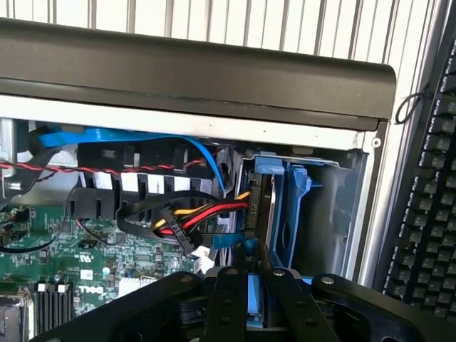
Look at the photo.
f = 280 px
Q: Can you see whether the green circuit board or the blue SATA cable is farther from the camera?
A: The green circuit board.
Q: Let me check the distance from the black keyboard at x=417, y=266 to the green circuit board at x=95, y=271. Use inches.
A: Roughly 14.7 inches.
